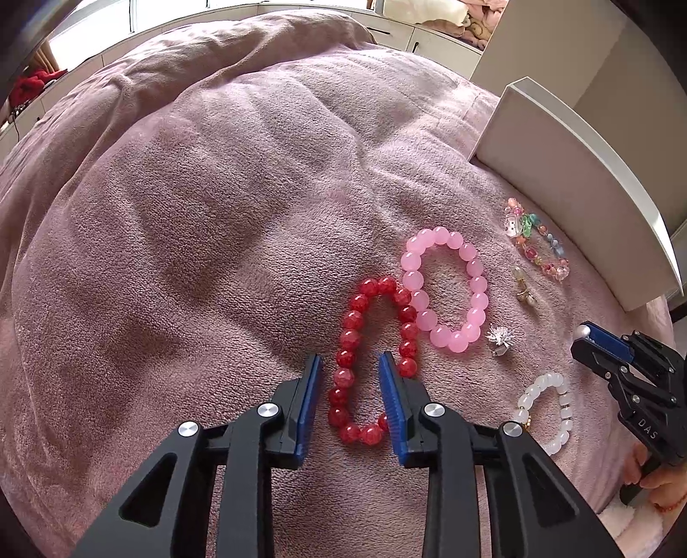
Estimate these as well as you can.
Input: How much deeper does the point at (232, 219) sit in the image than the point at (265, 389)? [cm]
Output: 2.2 cm
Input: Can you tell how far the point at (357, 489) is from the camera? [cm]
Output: 9.5 cm
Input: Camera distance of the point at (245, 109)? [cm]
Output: 15.8 cm
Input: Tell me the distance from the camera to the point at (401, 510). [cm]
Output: 9.4 cm
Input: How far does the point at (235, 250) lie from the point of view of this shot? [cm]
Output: 12.7 cm
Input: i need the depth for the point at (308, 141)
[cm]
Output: 16.5 cm
